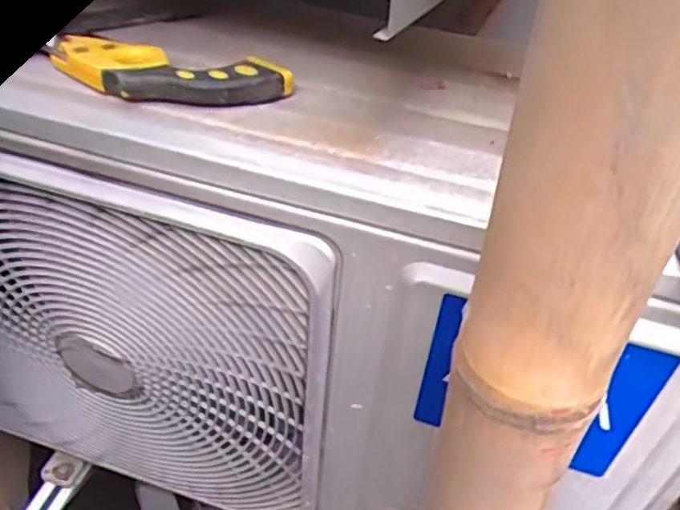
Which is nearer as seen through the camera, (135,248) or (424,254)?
(424,254)

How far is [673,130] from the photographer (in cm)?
17.4

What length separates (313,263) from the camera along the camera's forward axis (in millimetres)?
417

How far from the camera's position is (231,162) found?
0.41 m

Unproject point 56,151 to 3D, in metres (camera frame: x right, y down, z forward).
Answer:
(-0.196, -0.071, 0.437)

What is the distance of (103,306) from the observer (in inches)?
21.13

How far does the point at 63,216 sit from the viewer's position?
47.1 cm

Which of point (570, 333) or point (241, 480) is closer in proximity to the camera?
point (570, 333)

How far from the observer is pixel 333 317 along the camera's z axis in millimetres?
460

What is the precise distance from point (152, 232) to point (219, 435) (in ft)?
0.86

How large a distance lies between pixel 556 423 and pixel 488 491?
0.233 ft

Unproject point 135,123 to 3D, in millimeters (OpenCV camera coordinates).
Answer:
(-135, -88, 419)

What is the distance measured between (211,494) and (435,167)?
0.49 meters

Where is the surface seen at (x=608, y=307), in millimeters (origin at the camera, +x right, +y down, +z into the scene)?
(95, 19, 223)

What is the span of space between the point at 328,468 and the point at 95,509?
650mm

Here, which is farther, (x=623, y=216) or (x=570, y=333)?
(x=570, y=333)

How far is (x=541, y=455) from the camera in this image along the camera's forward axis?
0.927 ft

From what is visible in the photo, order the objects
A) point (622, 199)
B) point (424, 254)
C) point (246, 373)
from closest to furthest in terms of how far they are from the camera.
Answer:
1. point (622, 199)
2. point (424, 254)
3. point (246, 373)

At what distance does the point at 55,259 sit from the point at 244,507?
36.5 centimetres

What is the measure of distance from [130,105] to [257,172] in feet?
0.35

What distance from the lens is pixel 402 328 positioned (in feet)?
1.44

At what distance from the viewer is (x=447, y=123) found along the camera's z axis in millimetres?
450

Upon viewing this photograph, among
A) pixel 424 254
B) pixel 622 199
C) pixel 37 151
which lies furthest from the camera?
pixel 37 151
